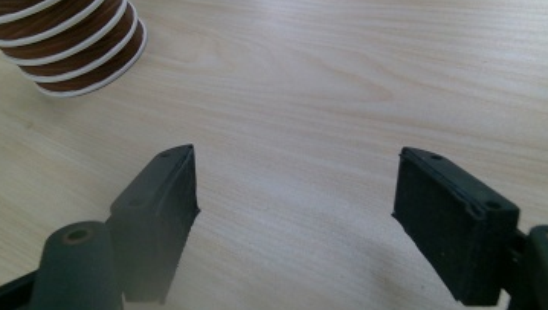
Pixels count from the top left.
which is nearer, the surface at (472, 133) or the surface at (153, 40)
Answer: The surface at (472, 133).
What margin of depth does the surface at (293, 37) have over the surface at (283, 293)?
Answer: 0.082 m.
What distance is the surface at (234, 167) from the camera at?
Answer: 0.166 m.
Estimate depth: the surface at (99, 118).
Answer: 0.202 m.
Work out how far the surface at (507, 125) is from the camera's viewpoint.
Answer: 0.153 m.
